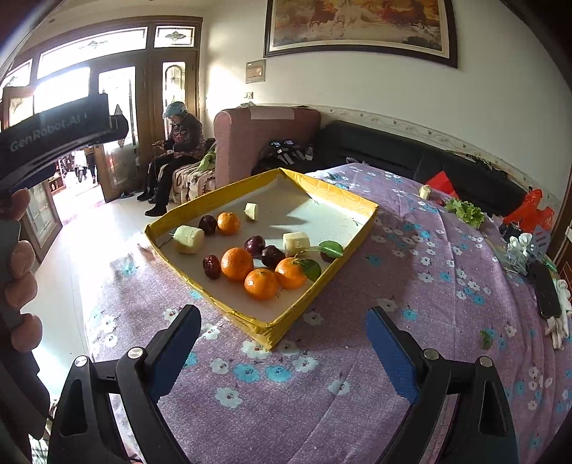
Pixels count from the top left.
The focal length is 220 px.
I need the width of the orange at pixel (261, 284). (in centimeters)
3.4
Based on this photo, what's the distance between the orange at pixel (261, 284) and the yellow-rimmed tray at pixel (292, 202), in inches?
9.5
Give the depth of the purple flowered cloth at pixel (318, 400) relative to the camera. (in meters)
0.148
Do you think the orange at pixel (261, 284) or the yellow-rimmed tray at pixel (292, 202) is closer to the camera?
orange
